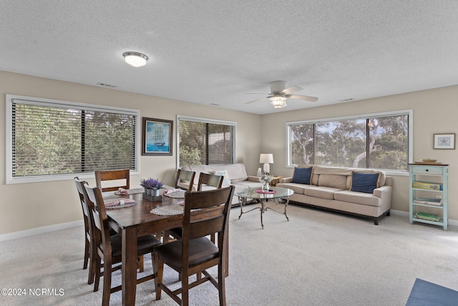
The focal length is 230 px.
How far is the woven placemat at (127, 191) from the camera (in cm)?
273.2
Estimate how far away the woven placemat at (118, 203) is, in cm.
212.3
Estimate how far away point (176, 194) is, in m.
2.537
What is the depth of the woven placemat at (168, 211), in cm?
192.6
